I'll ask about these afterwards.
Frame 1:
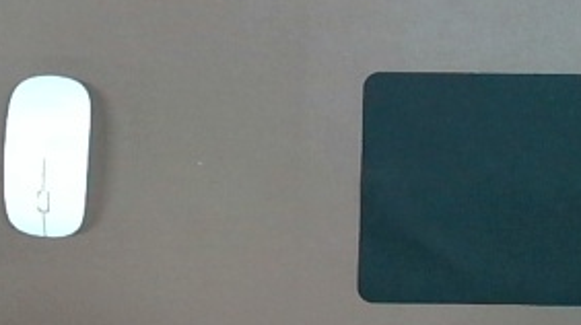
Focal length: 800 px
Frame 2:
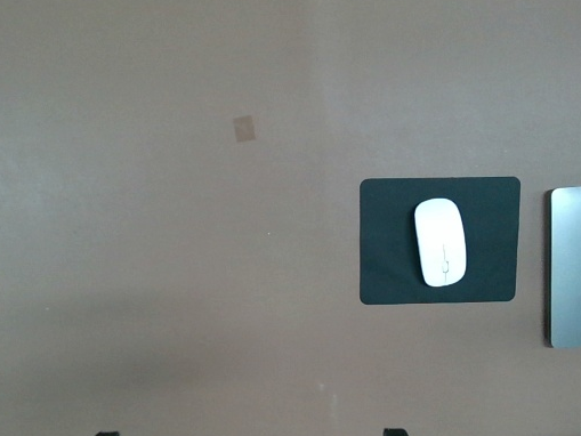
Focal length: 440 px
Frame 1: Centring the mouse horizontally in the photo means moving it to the right.
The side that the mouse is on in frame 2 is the right.
